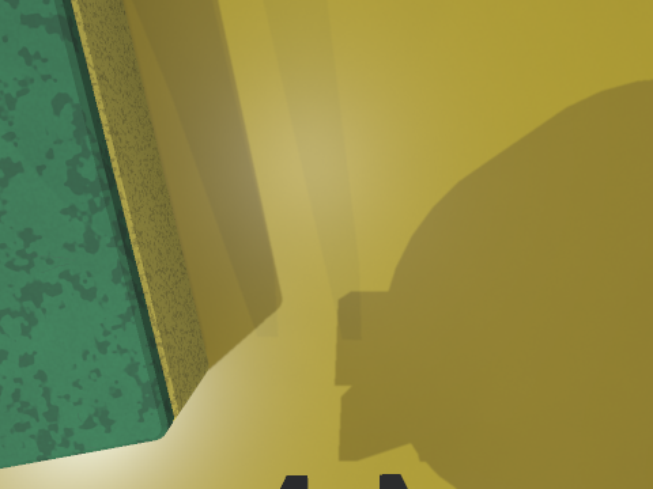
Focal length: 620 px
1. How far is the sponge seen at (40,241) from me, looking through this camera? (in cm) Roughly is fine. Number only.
11
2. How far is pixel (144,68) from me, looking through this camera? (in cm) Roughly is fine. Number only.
15
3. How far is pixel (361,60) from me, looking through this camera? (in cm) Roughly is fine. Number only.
14
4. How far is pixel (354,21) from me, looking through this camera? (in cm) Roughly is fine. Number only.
14
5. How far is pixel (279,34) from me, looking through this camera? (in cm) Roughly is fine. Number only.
14
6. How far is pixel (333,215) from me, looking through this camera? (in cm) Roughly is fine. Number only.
15
